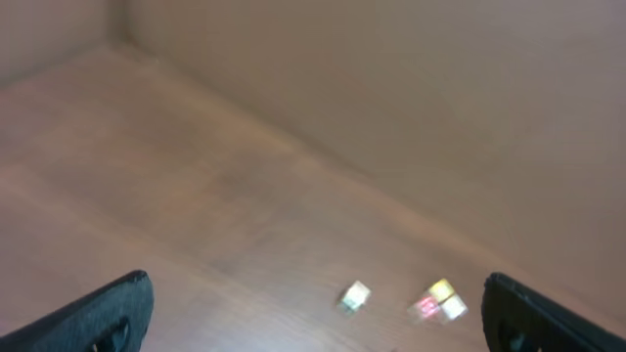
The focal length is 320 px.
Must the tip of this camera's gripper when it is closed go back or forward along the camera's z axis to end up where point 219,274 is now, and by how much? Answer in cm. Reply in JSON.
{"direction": "forward", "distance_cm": 39.6}

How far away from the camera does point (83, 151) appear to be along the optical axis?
52.8cm

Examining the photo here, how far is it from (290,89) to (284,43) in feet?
0.317

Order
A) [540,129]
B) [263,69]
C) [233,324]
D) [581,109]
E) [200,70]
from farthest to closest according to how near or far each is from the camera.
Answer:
1. [200,70]
2. [263,69]
3. [540,129]
4. [581,109]
5. [233,324]

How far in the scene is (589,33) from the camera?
0.471 m

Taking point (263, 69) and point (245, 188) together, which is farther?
point (263, 69)

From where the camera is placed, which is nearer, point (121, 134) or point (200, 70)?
point (121, 134)

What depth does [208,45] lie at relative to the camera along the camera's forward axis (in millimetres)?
695

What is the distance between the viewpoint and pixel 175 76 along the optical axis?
727 mm

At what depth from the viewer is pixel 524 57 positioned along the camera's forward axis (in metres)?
0.515

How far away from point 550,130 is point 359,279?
0.442 m

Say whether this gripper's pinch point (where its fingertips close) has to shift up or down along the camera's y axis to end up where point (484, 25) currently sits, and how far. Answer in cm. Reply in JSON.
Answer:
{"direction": "up", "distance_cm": 27.6}

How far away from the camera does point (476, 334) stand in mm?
609

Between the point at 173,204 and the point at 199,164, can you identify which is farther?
the point at 199,164

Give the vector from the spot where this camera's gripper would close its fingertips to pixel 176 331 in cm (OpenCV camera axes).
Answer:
(-18.3, 17.4, 32.6)

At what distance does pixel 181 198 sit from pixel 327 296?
0.301 m

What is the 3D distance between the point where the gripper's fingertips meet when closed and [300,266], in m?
0.475

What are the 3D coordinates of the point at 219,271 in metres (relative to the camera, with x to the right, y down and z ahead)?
(-0.147, 0.148, 0.494)

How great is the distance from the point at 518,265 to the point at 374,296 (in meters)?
0.457

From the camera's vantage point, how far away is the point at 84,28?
672 mm

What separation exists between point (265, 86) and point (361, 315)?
506 millimetres

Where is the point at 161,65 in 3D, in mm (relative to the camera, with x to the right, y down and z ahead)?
(-354, -260, 734)

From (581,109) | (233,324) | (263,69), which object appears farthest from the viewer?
(263,69)

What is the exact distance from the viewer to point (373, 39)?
1.885 ft

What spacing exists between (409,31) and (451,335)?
0.555 m

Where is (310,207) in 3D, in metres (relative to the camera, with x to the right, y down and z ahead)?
(-0.007, 0.063, 0.643)

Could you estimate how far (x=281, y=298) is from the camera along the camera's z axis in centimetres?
50.5
